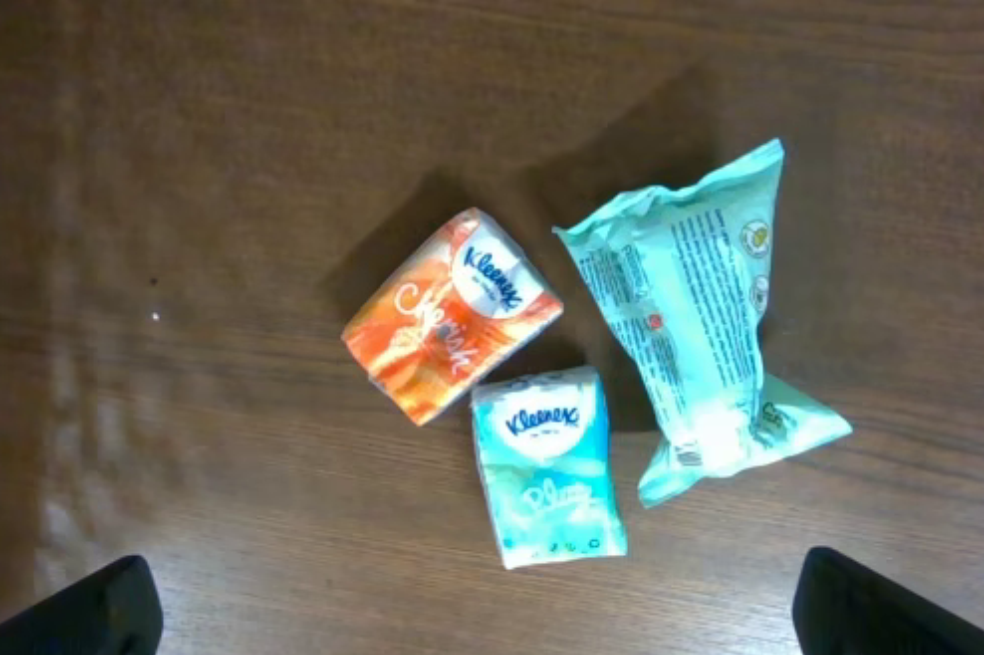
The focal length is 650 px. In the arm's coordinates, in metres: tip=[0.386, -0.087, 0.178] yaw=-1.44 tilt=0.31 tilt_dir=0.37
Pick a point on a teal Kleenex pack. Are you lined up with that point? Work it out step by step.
Teal Kleenex pack: pixel (540, 415)
Spot straight below the gripper: (511, 381)
Offset right in the image ≈ 0.013 m
Offset up in the image ≈ -0.012 m
Image right, in the arm's axes = (cos(yaw), sin(yaw)) = (cos(-1.44), sin(-1.44)) = (0.130, -0.991)
Image up, in the arm's axes = (-sin(yaw), cos(yaw)) = (0.991, 0.130)
Move = offset right × image right + offset up × image up = 0.013 × (0.130, -0.991) + (-0.012) × (0.991, 0.130) = (-0.010, -0.014) m
Target = tip + move = (0.386, -0.087) + (-0.010, -0.014) = (0.376, -0.101) m
Distance to move = √((-0.010)² + (-0.014)²) = 0.017 m
Lined up (within 0.02 m)? 0.017 < 0.02, so yes
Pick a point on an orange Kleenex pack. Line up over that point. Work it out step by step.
Orange Kleenex pack: pixel (465, 301)
Spot straight below the gripper: (511, 381)
Offset right in the image ≈ -0.018 m
Offset up in the image ≈ 0.031 m
Image right, in the arm's axes = (cos(yaw), sin(yaw)) = (cos(-1.44), sin(-1.44)) = (0.130, -0.991)
Image up, in the arm's axes = (-sin(yaw), cos(yaw)) = (0.991, 0.130)
Move = offset right × image right + offset up × image up = -0.018 × (0.130, -0.991) + 0.031 × (0.991, 0.130) = (0.028, 0.022) m
Target = tip + move = (0.386, -0.087) + (0.028, 0.022) = (0.414, -0.065) m
Distance to move = √(0.028² + 0.022²) = 0.036 m
Lined up before the move (within 0.02 m)? 0.036 ≥ 0.02, so no
